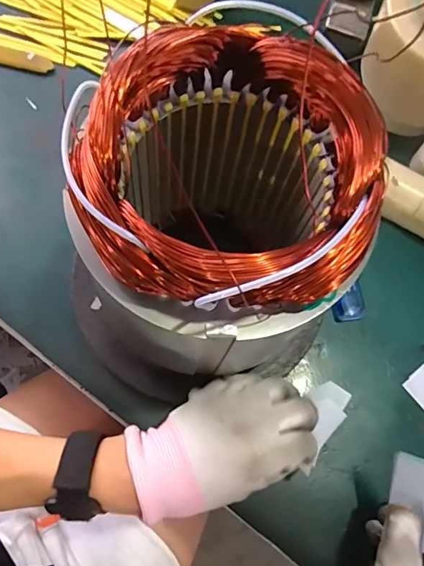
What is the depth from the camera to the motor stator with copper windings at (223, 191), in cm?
26.6
